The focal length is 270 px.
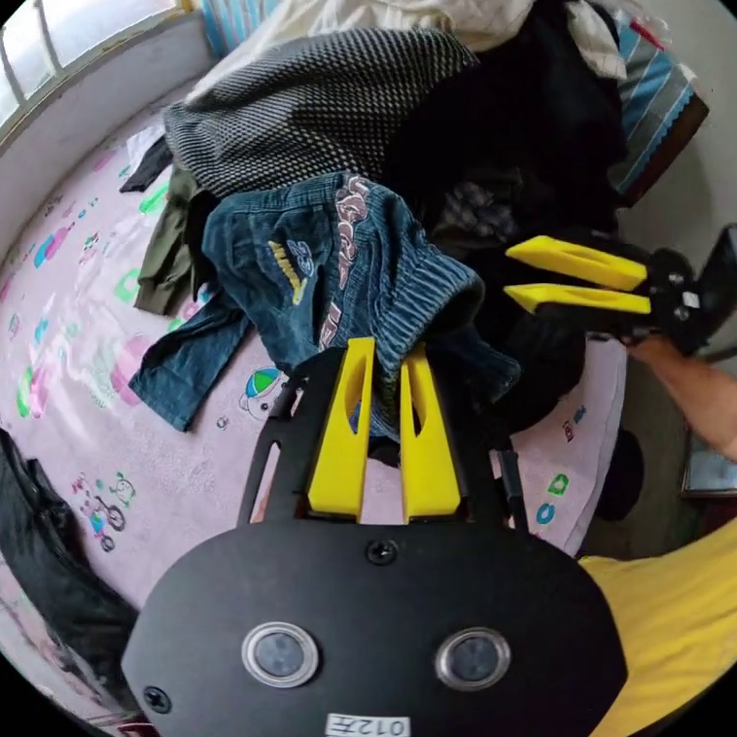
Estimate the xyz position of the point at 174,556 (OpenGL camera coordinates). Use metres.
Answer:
(-0.276, -0.275, -0.279)

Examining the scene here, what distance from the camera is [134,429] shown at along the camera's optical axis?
303 millimetres

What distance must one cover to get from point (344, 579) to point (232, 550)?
25 millimetres

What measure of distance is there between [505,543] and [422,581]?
0.020m

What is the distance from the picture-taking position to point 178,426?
0.982ft

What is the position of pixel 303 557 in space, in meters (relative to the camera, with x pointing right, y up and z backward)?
(-0.013, -0.040, -0.049)

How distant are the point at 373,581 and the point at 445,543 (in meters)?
0.017

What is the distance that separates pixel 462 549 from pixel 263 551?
0.137 ft

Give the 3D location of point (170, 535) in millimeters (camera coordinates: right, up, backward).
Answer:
(-277, -240, -285)

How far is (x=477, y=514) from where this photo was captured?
61 millimetres

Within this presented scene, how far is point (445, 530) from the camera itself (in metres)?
0.053

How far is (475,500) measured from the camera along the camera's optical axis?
0.064 metres

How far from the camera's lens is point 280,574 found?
0.045 metres

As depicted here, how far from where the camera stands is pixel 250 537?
51mm

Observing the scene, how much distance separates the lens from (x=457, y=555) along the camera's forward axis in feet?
0.158

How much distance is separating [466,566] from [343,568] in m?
0.025

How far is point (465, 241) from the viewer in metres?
0.352

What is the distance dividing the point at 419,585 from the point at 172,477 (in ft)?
1.243
